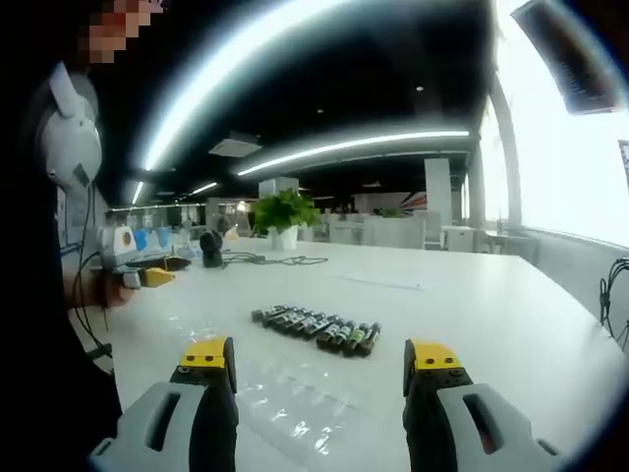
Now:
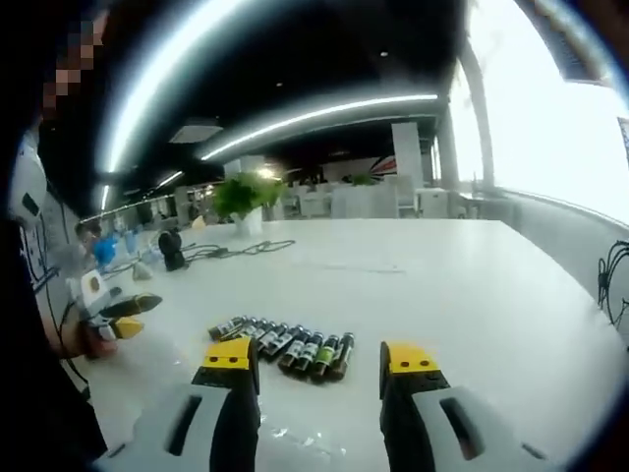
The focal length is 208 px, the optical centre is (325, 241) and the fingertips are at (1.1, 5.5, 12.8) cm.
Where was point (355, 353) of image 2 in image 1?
[380, 340]
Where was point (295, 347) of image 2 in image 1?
[332, 329]
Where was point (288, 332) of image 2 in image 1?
[325, 319]
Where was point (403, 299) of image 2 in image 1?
[424, 308]
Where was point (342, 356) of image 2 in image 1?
[371, 337]
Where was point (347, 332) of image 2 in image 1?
[375, 323]
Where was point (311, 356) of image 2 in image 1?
[345, 335]
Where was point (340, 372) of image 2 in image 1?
[368, 348]
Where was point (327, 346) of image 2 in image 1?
[359, 330]
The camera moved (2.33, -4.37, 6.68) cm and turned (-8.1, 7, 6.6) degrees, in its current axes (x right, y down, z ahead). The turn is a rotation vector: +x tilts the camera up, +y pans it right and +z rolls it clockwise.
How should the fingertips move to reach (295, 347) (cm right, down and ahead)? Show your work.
Match in image 1: (332, 329)
Lens distortion: too large to triangulate
Estimated depth ≈ 22.6 cm
Right of the camera ≈ -3.6 cm
Down from the camera ≈ 12.8 cm
From the fingertips = (right, down, depth) - fingertips = (-3.6, 12.8, 22.6) - (1.1, 5.5, 12.8) = (-4.7, 7.3, 9.8) cm
Between the fingers? no
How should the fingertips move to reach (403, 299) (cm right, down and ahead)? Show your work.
Match in image 1: (424, 308)
Lens distortion: noticeable, but triangulation still works here
Corrected for the turn = (424, 308) rotated by (8.1, -7, -6.6) degrees = (397, 265)
Shift in y = 265 - 299 = -34 px
Pixels from centre = 265 - 241 = 24 px
Depth = (focal length × move down - pixels from centre × move ahead) / shift = (208 × (-4.37) - 24 × 6.68) / (-34) = (-908.96 - 160.32) / (-34) = -1069.28 / (-34) = 31.4 cm
Right of the camera ≈ 12.8 cm
Down from the camera ≈ 9.5 cm
From the fingertips = (right, down, depth) - fingertips = (12.8, 9.5, 31.4) - (1.1, 5.5, 12.8) = (11.7, 4.0, 18.6) cm
Between the fingers? no
